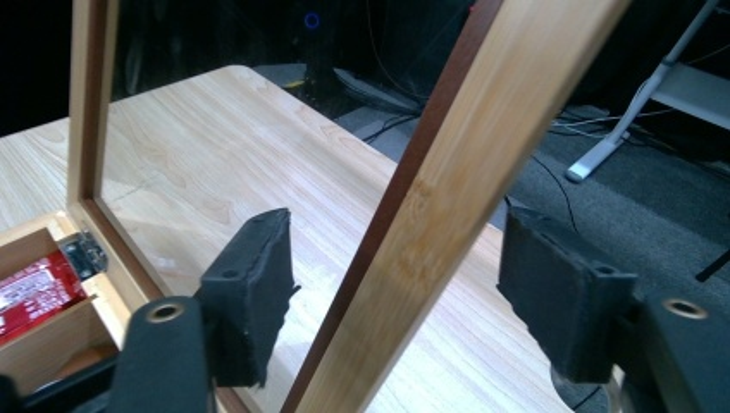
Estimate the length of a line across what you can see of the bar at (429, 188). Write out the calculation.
True size ~ 2.5 cm
Edges: (398, 168), (484, 224)
Size in pixels = sqrt((484 - 398)**2 + (224 - 168)**2) = 103 px
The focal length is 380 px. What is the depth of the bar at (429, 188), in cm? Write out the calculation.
Distance = focal length * true size / size in pixels = 380 * 2.5 / 103 = 9.2 cm
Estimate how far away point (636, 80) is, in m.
1.623
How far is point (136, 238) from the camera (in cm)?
20.9
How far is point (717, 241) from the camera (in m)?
1.304
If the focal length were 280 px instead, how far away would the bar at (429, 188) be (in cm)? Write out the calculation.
Distance = focal length * true size / size in pixels = 280 * 2.5 / 103 = 6.8 cm
